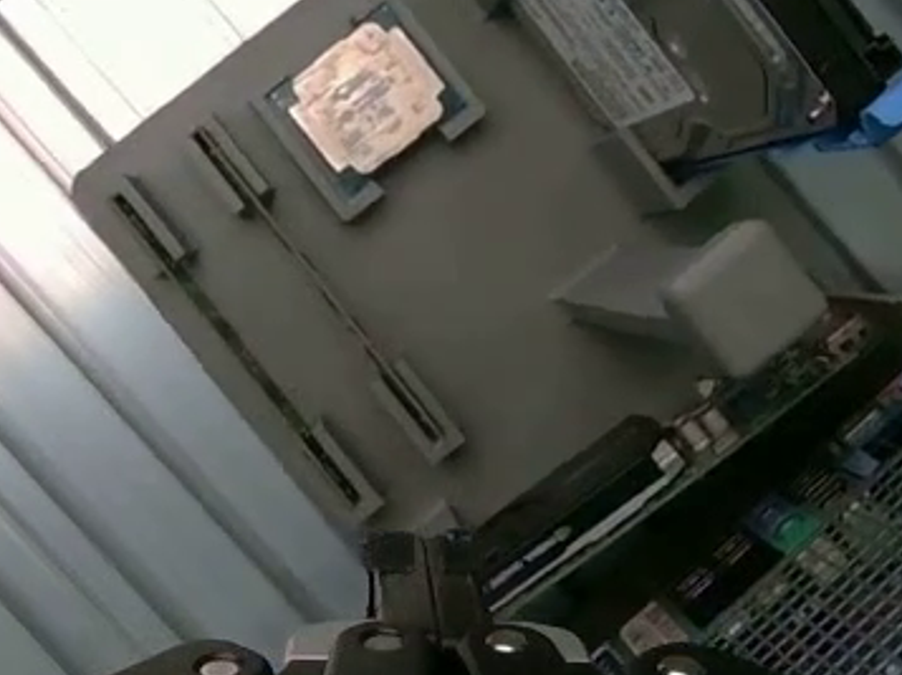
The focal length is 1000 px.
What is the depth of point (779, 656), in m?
0.283
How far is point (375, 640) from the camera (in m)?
0.107
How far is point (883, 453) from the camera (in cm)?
32.8
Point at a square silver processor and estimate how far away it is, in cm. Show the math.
Pixel: (372, 92)
Opposite edges: (311, 143), (423, 53)
Apparent size = √((423 - 311)² + (143 - 53)²) = 144 px
Real size ≈ 5.1 cm
Distance = focal length × real size / apparent size = 1000 × 5.1 / 144 = 35.4 cm
